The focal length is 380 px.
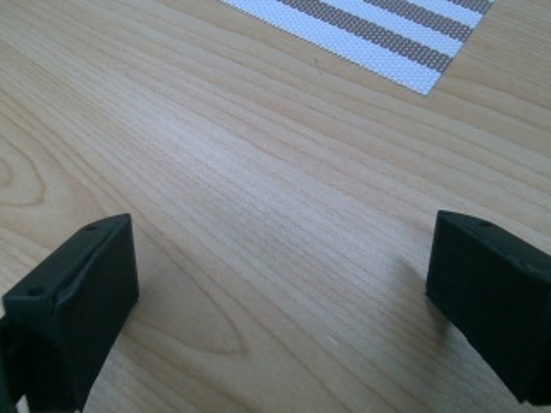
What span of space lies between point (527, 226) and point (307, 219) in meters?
0.069

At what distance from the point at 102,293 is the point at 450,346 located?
8.7cm

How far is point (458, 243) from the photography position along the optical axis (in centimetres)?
8.1

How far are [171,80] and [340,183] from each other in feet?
0.243

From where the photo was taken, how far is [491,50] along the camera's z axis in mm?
158

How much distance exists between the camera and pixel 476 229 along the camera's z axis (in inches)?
3.12

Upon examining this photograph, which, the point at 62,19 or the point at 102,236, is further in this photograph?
the point at 62,19

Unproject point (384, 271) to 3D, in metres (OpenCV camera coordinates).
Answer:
(0.031, 0.018, 0.109)

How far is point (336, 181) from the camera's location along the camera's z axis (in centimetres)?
12.2

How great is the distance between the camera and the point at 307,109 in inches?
5.36

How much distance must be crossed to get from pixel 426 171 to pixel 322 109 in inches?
1.63

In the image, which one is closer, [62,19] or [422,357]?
[422,357]

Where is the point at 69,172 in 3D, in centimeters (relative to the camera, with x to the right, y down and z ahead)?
(-6.6, -1.1, 11.6)

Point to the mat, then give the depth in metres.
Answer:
[395, 33], 0.159 metres

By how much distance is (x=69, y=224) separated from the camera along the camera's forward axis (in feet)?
0.353

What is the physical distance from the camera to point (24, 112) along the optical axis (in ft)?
0.416

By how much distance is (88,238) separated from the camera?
72 mm

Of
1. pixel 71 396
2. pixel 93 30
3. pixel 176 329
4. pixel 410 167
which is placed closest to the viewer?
pixel 71 396
